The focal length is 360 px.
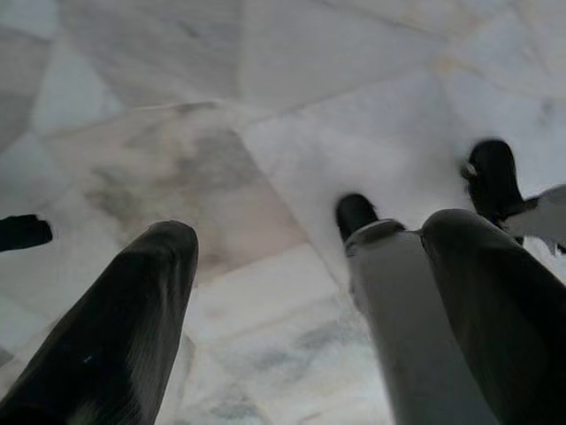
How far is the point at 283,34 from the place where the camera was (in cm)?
56.8

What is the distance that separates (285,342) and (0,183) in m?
0.607

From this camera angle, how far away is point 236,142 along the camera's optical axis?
23.82 inches

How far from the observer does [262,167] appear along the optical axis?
24.00 inches

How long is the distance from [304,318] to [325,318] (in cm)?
3.8

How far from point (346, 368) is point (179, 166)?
475 mm

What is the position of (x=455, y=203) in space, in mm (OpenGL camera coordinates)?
(282, 16, -598)

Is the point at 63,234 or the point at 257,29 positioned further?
the point at 63,234

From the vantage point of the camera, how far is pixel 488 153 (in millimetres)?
564

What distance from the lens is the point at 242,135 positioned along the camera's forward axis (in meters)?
0.602

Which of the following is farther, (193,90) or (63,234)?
(63,234)

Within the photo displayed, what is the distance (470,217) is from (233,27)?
1.901 feet

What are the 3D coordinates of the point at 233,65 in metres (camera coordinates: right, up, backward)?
(-0.084, 0.238, -0.582)

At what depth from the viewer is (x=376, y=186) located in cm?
60.1

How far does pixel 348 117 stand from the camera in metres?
0.584

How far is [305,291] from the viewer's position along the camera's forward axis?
64.4 centimetres

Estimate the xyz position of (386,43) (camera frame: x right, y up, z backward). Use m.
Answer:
(0.157, 0.264, -0.561)

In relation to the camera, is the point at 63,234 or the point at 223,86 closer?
the point at 223,86

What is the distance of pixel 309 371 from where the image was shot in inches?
26.61

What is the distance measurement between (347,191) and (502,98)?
0.283 m

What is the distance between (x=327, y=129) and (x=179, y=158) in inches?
10.10
